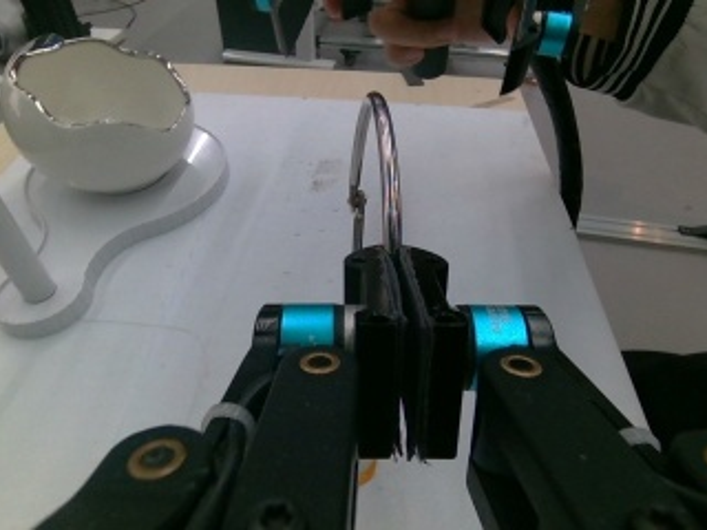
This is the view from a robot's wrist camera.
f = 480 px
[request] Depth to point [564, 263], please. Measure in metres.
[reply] 0.368 metres.
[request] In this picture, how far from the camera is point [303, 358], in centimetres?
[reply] 7.3 centimetres.
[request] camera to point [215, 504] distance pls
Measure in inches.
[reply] 2.0 inches.
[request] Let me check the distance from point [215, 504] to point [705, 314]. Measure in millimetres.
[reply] 1487 millimetres.
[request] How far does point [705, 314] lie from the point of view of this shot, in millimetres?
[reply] 1224 millimetres.
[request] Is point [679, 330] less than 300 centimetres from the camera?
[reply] Yes.
